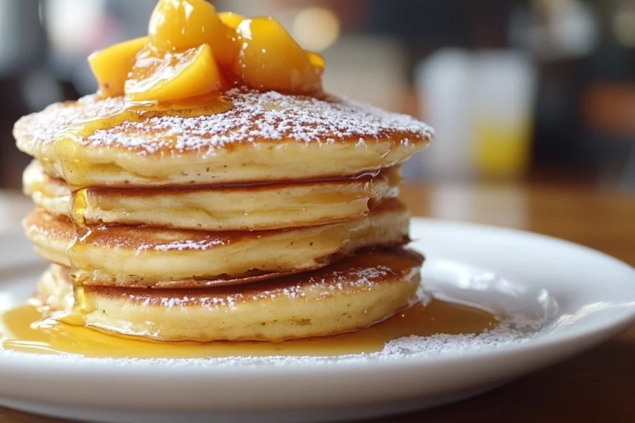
Question: How far are the pancake stack at (220,215) and the bottom pancake at (247,303) from each other?
Answer: 25 mm

Question: Depth of the bottom pancake at (247,303) from the viewer?
[A] 697 mm
[B] 317 mm
[C] 470 mm
Answer: B

Question: Report the depth value at the pancake stack at (220,215).
[A] 59 mm
[B] 104 mm
[C] 318 mm
[D] 182 mm
Answer: C

Question: Tell me how far into the scene the spot at pixel (237,113) sits, measured from the camera.
[A] 638 mm
[B] 326 mm
[C] 2445 mm
[D] 1249 mm
Answer: B

Question: the depth at the pancake at (217,139)?
[A] 774 mm
[B] 308 mm
[C] 488 mm
Answer: B

Question: The yellow fruit piece at (174,76) closer than 800 mm to the lens?
[A] No
[B] Yes
Answer: B

